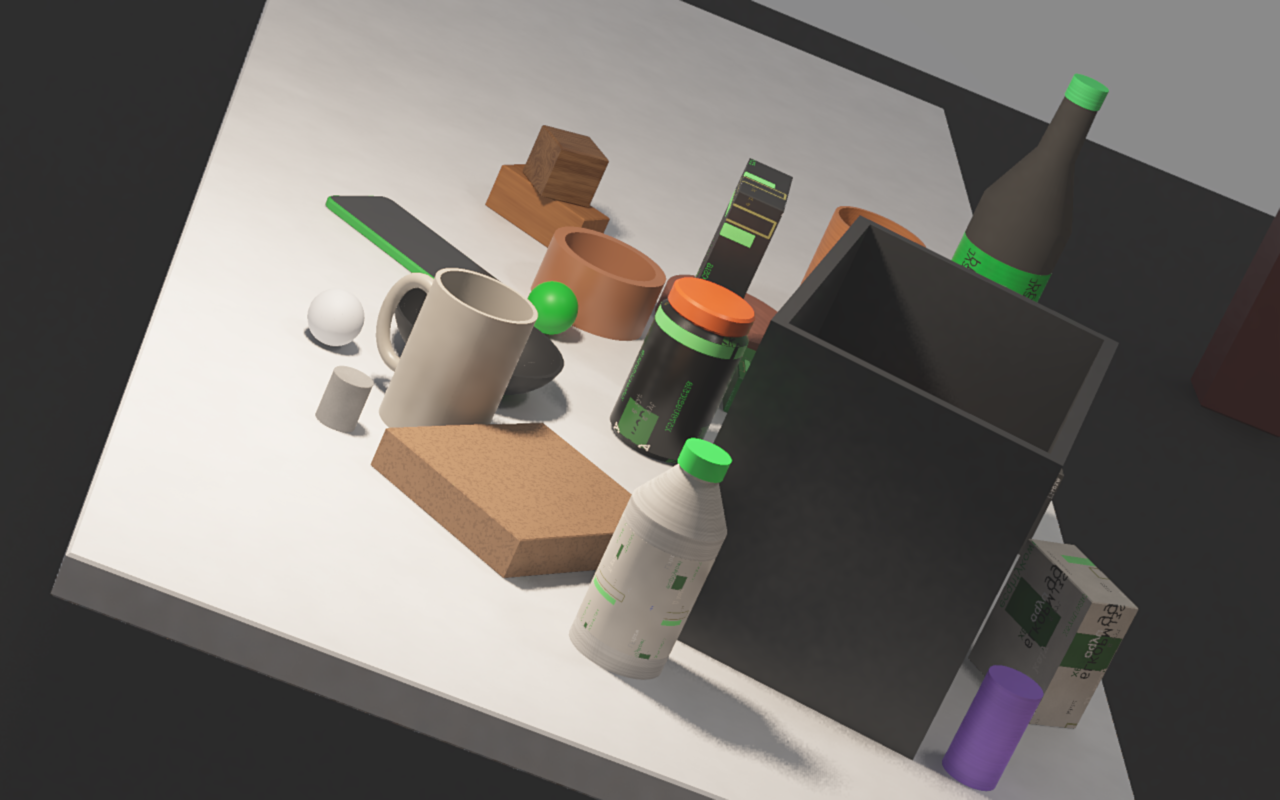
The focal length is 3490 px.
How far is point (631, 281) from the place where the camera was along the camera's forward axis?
8.704ft

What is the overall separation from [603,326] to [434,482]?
1.474 ft

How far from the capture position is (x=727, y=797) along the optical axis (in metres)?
2.05

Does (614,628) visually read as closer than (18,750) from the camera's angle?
Yes

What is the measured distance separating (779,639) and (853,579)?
64mm

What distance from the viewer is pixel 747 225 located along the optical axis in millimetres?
2521

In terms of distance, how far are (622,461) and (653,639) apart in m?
0.34

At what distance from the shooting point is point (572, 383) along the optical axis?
100.41 inches

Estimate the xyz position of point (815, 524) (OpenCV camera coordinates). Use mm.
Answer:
(110, 78, 2180)

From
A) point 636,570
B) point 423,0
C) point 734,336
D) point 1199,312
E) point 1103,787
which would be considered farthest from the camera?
point 1199,312

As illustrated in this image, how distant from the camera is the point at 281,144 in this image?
275.6 cm

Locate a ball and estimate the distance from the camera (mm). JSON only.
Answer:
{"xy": [335, 317], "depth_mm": 2401}

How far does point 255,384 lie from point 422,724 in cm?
36.8

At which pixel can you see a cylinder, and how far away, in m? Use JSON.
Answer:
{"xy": [344, 399], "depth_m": 2.290}

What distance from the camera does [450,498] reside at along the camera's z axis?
2.23 meters

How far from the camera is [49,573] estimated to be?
3.62 meters

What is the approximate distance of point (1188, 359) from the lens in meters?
6.01

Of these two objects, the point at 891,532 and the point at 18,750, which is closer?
the point at 891,532

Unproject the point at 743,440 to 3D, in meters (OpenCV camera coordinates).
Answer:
(0.065, 0.025, 2.176)
